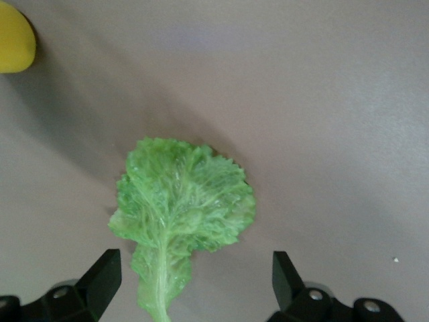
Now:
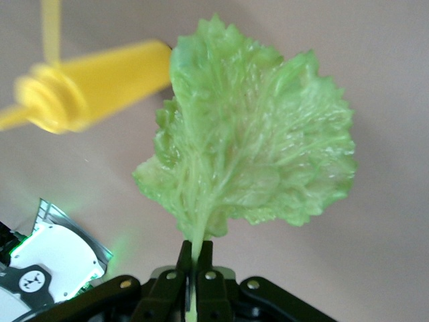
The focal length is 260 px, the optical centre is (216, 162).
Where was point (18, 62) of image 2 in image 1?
out of view
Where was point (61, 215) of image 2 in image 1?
out of view
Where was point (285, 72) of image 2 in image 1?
moved
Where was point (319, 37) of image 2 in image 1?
[232, 14]
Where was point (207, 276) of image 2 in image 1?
on the gripper
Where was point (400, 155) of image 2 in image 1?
[337, 166]
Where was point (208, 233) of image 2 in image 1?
moved
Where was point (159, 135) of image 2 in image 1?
moved
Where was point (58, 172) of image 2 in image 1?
out of view
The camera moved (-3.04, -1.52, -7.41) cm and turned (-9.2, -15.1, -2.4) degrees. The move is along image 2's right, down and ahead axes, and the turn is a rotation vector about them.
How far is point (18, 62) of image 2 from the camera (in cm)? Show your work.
In image 1: out of view, so can't triangulate
Estimated depth: about 36.3 cm
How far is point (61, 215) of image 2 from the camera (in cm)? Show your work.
In image 1: out of view, so can't triangulate
Estimated depth: about 55.7 cm
